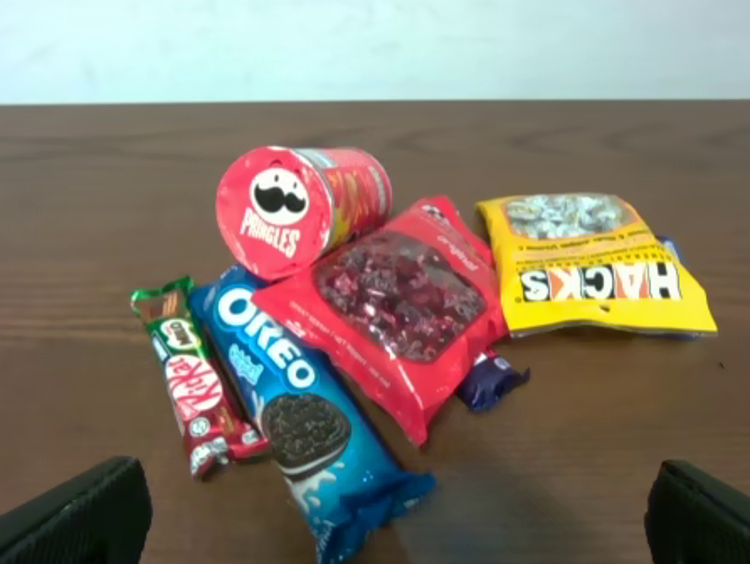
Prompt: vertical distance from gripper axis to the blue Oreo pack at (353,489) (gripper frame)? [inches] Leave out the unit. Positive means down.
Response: 3.5

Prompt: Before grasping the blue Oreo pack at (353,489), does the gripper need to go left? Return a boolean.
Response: True

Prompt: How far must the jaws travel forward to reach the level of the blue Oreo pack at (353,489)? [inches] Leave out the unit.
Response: 3.4

